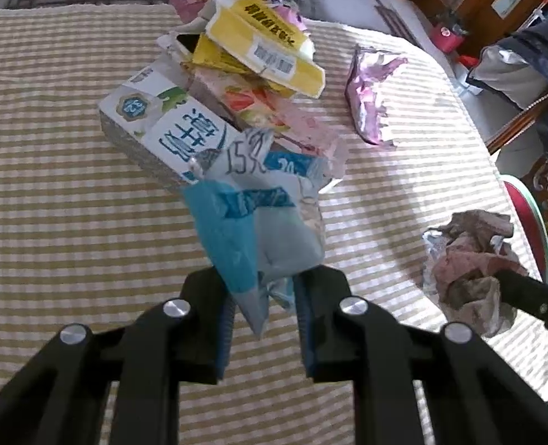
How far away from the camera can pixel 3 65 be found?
0.208 meters

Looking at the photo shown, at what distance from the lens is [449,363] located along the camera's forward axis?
0.211 feet

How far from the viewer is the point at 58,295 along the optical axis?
0.181m

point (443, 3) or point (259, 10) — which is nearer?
point (259, 10)

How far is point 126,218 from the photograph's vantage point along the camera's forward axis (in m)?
0.214

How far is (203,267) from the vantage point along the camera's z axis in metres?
0.223

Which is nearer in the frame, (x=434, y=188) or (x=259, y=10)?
(x=259, y=10)

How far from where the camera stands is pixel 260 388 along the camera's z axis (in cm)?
20.6

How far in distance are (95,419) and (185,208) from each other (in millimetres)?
180

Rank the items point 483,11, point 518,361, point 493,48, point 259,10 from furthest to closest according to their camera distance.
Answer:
point 483,11 > point 493,48 > point 518,361 > point 259,10

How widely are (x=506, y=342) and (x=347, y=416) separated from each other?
20.1 centimetres

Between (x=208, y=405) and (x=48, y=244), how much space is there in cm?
14.2

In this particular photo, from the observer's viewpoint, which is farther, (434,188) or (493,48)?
(493,48)

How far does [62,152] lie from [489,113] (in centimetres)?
236.9

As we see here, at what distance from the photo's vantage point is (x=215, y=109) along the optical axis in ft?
0.723

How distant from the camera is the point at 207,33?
0.574 feet

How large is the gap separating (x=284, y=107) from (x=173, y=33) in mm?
98

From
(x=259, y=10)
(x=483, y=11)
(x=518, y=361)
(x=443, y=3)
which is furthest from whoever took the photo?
(x=443, y=3)

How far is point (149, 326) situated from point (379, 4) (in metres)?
0.554

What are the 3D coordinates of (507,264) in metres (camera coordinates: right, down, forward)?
(0.138, 0.032, 0.171)

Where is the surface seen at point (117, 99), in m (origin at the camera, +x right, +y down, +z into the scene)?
(-0.103, -0.077, 0.198)

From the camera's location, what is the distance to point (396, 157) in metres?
0.318

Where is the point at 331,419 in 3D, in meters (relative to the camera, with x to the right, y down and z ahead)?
(0.040, 0.141, 0.212)
